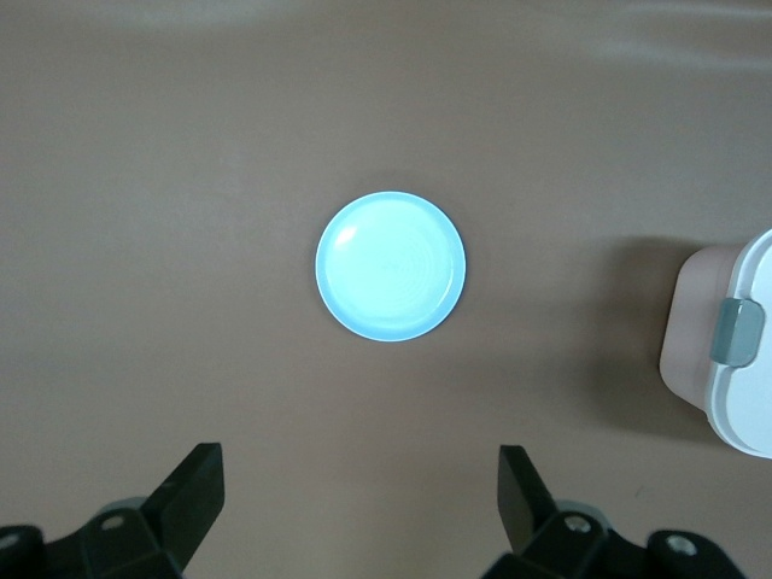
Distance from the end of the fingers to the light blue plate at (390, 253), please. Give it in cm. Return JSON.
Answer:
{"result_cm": 44.3}
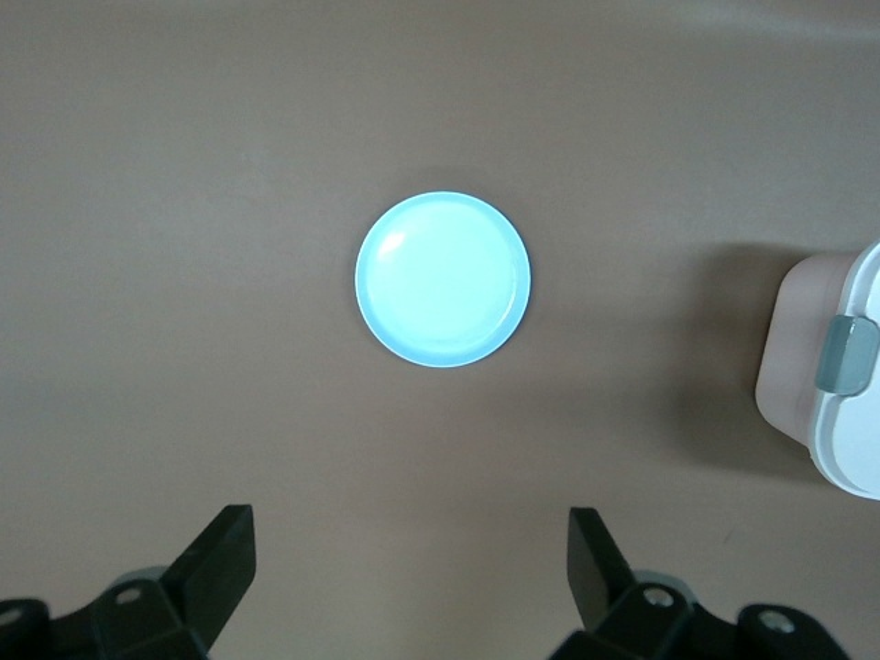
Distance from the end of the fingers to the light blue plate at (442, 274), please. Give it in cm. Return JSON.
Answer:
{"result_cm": 43.3}
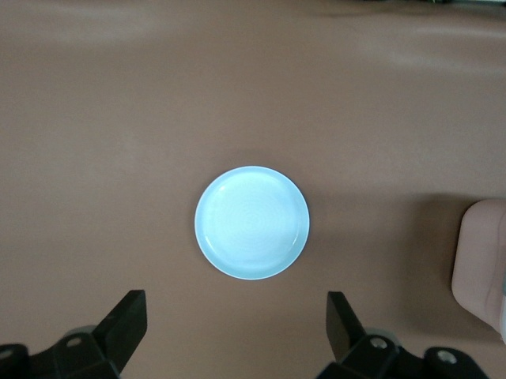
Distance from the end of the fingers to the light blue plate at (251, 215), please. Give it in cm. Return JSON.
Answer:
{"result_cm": 34.7}
